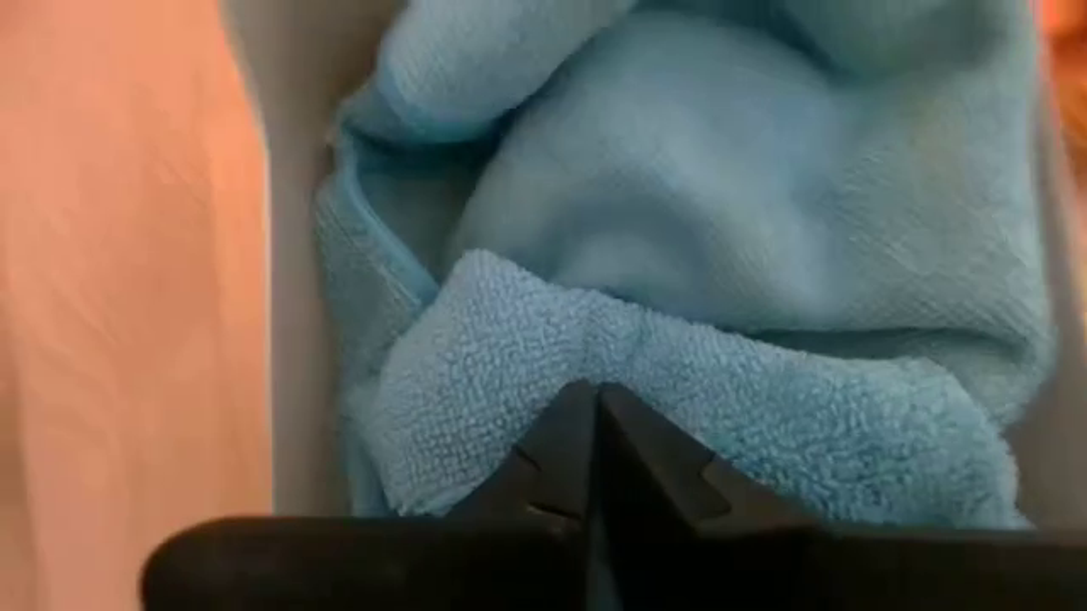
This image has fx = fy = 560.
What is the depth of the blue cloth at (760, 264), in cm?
11.7
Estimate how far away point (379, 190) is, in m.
0.14
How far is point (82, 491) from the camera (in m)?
0.13
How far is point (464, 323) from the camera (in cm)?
10.7
